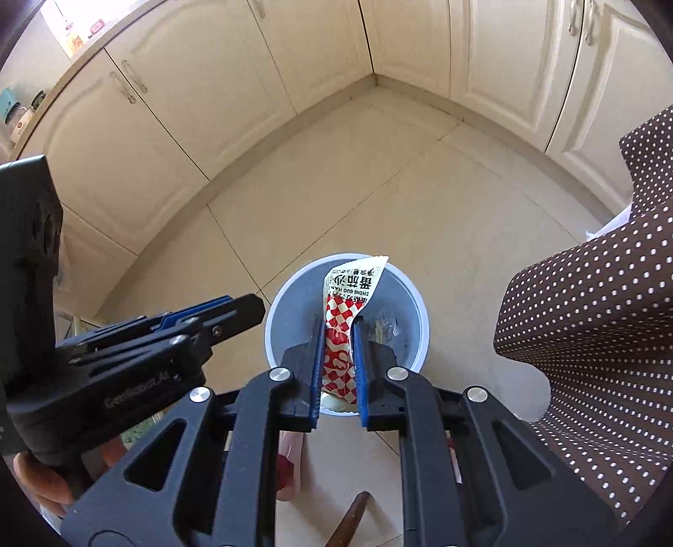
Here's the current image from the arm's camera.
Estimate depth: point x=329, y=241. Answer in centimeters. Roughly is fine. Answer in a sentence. The estimated depth of point x=329, y=241 from the camera is 73 centimeters.
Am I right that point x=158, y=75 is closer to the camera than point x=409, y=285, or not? No.
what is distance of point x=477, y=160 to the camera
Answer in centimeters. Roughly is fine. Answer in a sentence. By my estimate, point x=477, y=160 is 74 centimeters from the camera.
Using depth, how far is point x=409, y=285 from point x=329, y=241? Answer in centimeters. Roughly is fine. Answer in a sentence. The segment joining point x=409, y=285 and point x=329, y=241 has a length of 40 centimeters.
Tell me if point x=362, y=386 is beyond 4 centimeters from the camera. Yes.
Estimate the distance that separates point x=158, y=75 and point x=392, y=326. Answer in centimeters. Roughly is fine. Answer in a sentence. Between point x=158, y=75 and point x=392, y=326, the distance is 92 centimeters.
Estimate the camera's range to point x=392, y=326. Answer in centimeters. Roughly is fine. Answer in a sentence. The distance between the lens and point x=392, y=326 is 51 centimeters.
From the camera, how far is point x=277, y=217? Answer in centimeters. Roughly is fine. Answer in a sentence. The distance between the lens and point x=277, y=217 is 82 centimeters.
